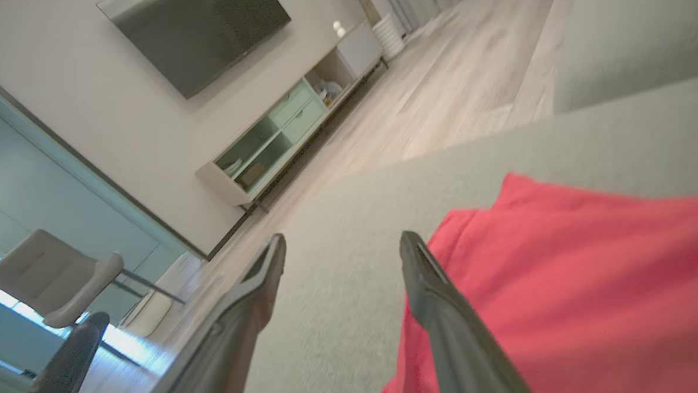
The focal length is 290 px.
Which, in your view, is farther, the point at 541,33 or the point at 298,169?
the point at 298,169

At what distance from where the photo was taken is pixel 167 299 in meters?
2.010

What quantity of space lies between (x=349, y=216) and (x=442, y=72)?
5.535 ft

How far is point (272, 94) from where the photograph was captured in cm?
244.3

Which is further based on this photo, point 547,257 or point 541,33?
point 541,33

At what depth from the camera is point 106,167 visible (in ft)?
5.635

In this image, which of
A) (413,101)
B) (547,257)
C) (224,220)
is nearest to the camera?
(547,257)

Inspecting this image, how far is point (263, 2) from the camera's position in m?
2.388

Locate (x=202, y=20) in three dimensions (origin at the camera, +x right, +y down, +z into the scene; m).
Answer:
(-1.038, -1.245, 2.080)

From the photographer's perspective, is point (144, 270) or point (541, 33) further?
point (144, 270)

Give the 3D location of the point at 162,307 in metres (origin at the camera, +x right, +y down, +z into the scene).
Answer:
(-1.345, 0.799, 1.978)

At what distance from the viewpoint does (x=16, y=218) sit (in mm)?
1808

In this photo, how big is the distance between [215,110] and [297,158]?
0.758 metres

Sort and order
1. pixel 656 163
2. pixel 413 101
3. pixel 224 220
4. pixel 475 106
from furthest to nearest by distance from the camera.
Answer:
pixel 224 220, pixel 413 101, pixel 475 106, pixel 656 163

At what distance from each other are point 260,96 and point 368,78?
1286mm

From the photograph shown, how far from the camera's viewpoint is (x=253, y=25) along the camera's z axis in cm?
230.7

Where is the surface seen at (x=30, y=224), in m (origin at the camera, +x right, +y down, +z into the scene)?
(-2.211, 0.184, 1.845)

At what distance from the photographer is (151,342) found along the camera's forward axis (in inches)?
66.55

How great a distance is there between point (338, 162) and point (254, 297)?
5.757 feet

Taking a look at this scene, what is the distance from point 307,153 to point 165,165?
1.075m

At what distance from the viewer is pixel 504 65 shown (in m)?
1.329

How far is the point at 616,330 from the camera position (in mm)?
92

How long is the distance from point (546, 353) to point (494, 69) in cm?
152.8
